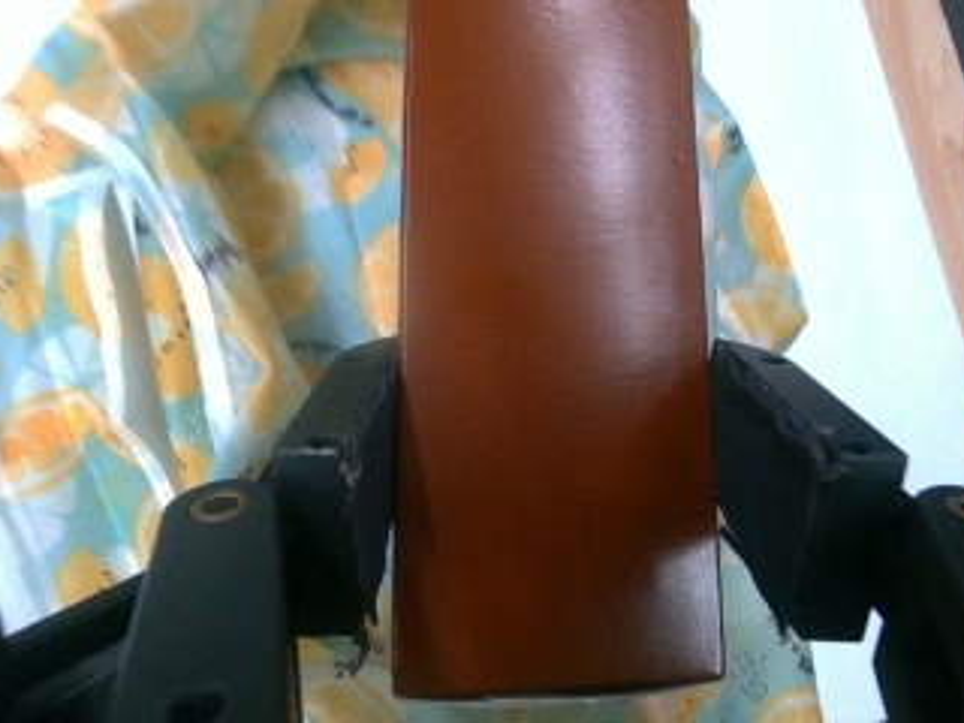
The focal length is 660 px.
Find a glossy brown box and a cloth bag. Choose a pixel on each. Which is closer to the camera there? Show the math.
Glossy brown box: pixel (555, 594), depth ≈ 7.9 cm
Cloth bag: pixel (173, 269), depth ≈ 19.9 cm
Depths: 7.9 < 19.9
Answer: glossy brown box
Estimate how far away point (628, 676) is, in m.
0.079
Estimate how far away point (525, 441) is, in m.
0.083
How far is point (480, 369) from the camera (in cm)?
8.5
